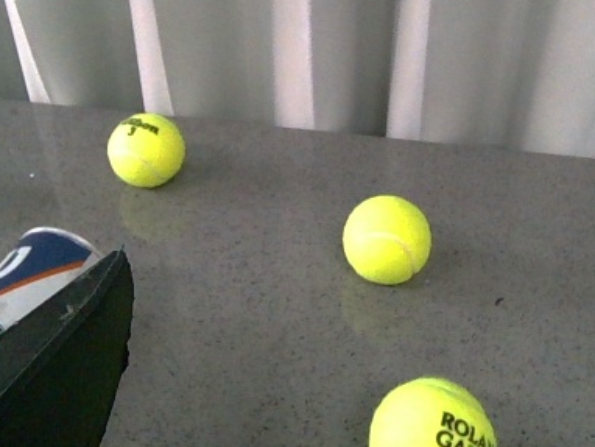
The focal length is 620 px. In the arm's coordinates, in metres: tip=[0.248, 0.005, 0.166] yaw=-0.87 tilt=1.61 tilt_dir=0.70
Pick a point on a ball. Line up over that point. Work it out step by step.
Ball: at (432, 438)
Where the gripper would land: below the image
Offset right in the image ~ 0.037 m
Offset up in the image ~ 0.120 m
Image right, in the arm's axes = (cos(yaw), sin(yaw)) = (cos(-0.87), sin(-0.87)) = (0.645, -0.764)
Image up, in the arm's axes = (-sin(yaw), cos(yaw)) = (0.764, 0.645)
Move = offset right * image right + offset up * image up = 0.037 * (0.645, -0.764) + 0.120 * (0.764, 0.645) = (0.116, 0.049) m
Goal = tip + move = (0.248, 0.005) + (0.116, 0.049) = (0.364, 0.054) m
Distance to move = sqrt(0.116**2 + 0.049**2) = 0.126 m
Lined up already (within 0.02 m)? 0.126 >= 0.02, so no
